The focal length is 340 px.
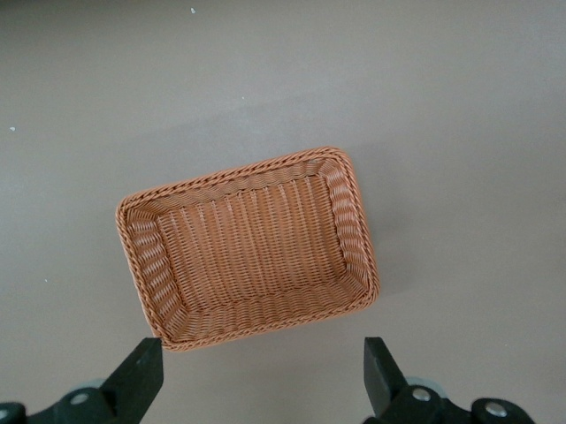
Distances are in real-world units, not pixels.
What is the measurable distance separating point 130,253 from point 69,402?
1.367 feet

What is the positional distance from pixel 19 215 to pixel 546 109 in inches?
33.34

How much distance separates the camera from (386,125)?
0.528 m

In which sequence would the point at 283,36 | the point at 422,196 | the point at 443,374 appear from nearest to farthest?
the point at 283,36
the point at 422,196
the point at 443,374

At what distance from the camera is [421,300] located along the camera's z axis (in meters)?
0.567

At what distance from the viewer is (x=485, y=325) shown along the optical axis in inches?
22.57

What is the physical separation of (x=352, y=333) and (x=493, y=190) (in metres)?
0.326

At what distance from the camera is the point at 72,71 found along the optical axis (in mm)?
514

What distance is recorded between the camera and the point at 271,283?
1.827 ft

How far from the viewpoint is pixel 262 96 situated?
1.709 ft

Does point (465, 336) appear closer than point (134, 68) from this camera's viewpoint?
No

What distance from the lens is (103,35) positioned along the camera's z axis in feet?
1.663

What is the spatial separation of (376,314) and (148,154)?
44.9 centimetres

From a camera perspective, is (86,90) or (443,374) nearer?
(86,90)

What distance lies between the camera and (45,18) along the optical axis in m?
0.503

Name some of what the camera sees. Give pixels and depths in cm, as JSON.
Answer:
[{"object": "brown wicker basket", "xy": [353, 221], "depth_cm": 49.8}]

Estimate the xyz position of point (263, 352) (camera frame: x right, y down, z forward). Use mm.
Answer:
(-37, 232, 577)

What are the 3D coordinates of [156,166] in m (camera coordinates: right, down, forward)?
(-0.202, -0.077, 0.534)
